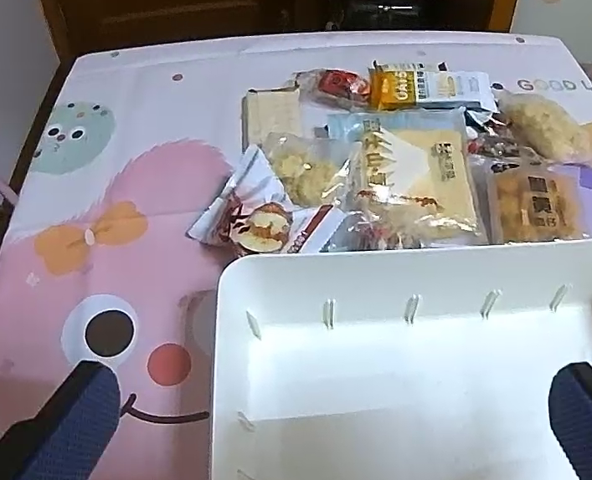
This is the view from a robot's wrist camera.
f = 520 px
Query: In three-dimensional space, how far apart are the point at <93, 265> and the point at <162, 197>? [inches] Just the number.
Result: 3.5
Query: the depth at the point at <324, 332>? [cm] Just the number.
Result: 37.4
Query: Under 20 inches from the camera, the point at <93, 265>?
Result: Yes
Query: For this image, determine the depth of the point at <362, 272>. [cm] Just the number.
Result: 33.1
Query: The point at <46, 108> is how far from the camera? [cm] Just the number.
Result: 150.9
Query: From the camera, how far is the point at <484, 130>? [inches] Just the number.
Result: 18.5
